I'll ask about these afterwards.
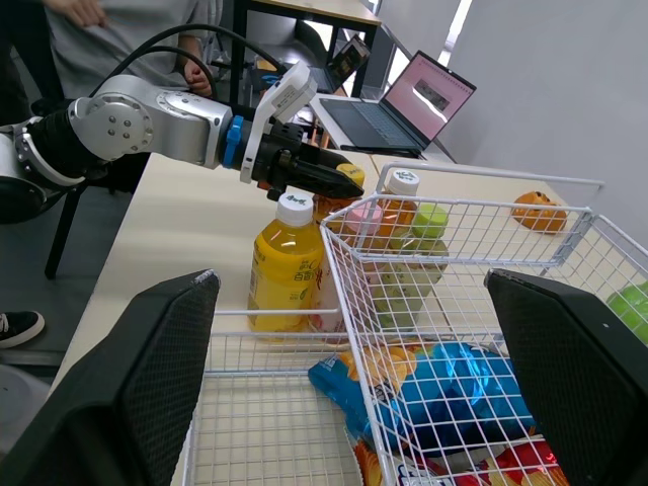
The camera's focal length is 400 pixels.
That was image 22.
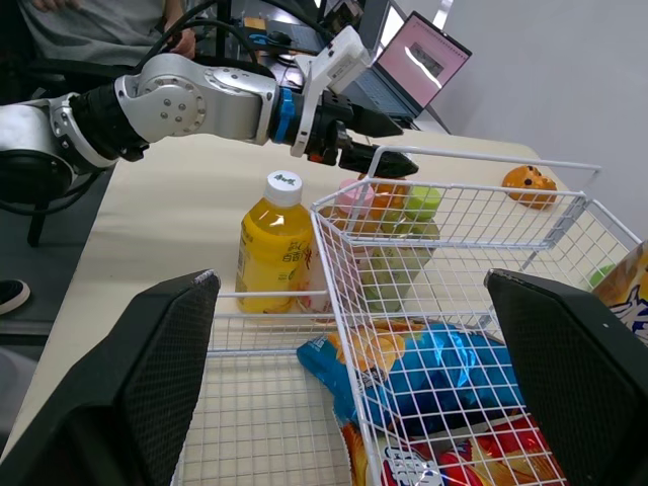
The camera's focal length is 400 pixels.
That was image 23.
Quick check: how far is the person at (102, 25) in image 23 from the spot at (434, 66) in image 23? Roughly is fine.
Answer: 32 inches
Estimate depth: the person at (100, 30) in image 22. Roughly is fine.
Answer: 35 inches
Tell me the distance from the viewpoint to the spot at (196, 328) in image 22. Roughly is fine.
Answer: 3 inches
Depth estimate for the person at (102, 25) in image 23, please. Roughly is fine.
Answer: 37 inches
